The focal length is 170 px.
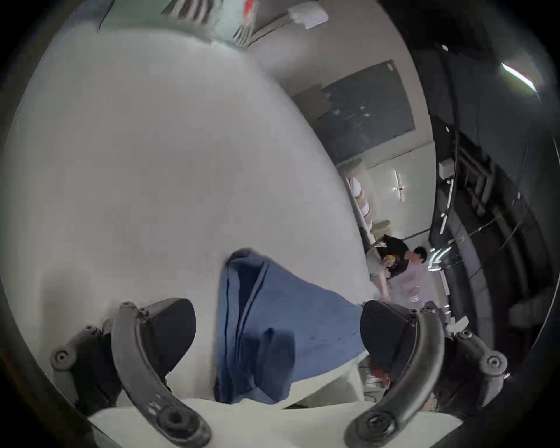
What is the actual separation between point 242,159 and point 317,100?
1.932 meters

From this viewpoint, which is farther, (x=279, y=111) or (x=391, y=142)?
(x=391, y=142)

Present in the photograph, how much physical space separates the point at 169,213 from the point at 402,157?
12.967 feet

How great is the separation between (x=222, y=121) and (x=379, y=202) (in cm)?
438.0

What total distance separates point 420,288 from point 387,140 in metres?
5.725

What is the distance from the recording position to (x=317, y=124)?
2481 mm

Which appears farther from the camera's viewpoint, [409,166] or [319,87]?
[409,166]

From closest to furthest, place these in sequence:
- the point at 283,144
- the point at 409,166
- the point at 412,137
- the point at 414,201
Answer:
the point at 283,144, the point at 412,137, the point at 409,166, the point at 414,201

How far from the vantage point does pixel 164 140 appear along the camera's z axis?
0.390 ft

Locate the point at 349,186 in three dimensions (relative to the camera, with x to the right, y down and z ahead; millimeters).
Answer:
(1239, -666, 2774)

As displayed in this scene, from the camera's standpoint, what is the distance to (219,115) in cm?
20.5

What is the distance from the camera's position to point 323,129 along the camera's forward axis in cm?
255.1

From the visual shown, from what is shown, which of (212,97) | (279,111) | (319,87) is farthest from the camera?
(319,87)

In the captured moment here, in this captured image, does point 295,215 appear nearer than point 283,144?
Yes

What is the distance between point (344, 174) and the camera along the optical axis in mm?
2964

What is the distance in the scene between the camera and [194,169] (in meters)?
0.143

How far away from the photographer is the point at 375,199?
11.185ft

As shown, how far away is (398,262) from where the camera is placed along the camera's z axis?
1678 mm

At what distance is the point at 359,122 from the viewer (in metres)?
2.353

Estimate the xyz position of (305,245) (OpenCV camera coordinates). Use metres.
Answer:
(0.044, 0.038, 0.289)

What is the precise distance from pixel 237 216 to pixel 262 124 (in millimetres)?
266

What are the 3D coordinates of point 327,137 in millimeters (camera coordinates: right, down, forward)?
(860, -1564, 2657)

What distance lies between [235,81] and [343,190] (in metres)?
1.118
